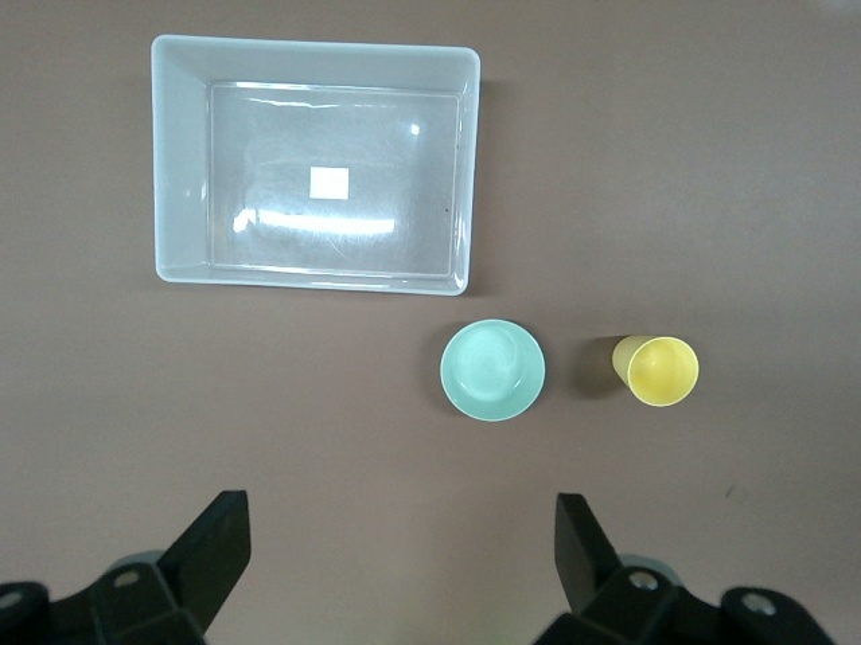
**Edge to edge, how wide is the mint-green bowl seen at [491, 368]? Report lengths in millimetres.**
The mint-green bowl seen at [491, 368]: about 124 mm.

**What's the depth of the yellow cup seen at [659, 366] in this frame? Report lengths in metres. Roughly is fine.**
Close to 0.60 m.

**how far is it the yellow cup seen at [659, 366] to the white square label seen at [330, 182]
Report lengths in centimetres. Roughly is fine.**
About 44 cm apart.

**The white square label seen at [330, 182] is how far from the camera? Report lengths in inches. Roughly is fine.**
24 in from the camera.

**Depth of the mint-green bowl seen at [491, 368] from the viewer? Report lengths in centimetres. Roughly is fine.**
Looks like 64 cm.

